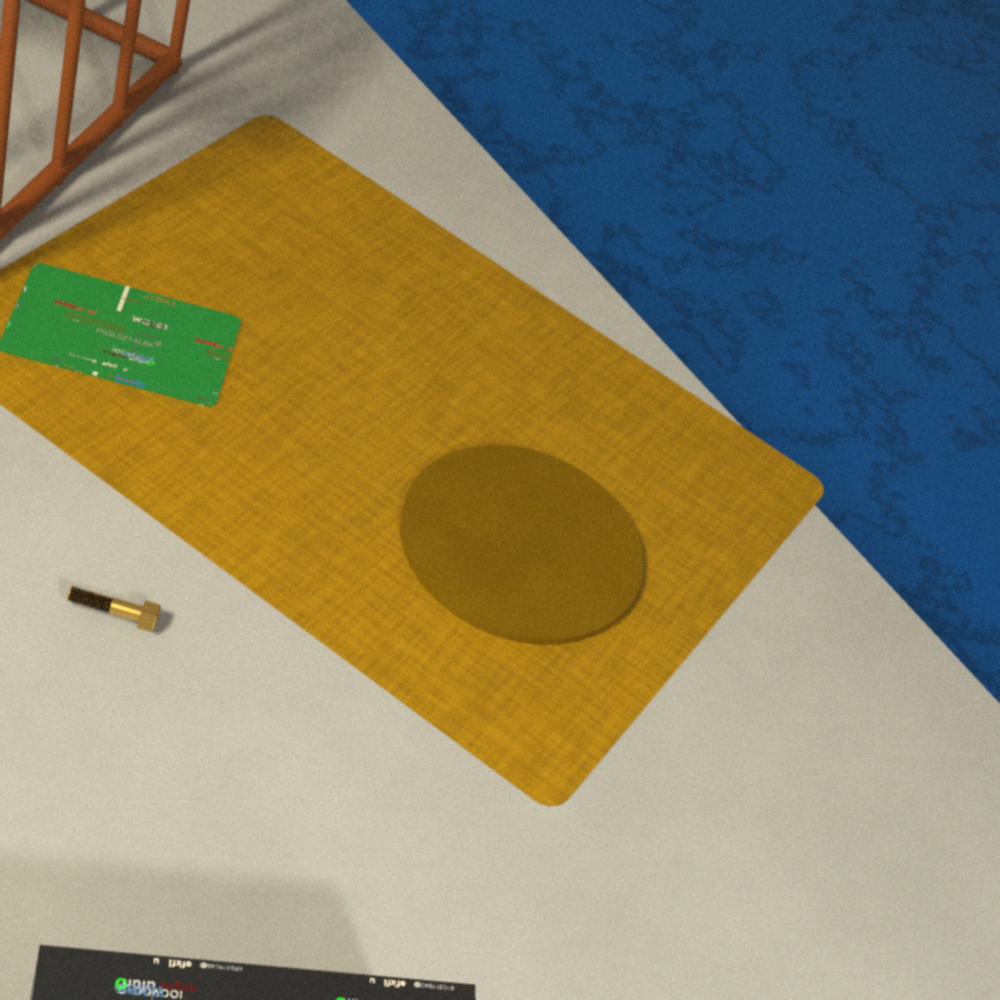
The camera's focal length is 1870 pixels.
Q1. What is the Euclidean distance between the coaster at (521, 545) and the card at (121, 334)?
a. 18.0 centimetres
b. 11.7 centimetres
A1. a.

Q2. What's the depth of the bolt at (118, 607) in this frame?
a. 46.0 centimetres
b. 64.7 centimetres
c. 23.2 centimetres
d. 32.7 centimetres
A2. b.

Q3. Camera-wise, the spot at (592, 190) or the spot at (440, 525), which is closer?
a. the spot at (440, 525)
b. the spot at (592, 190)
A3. a.

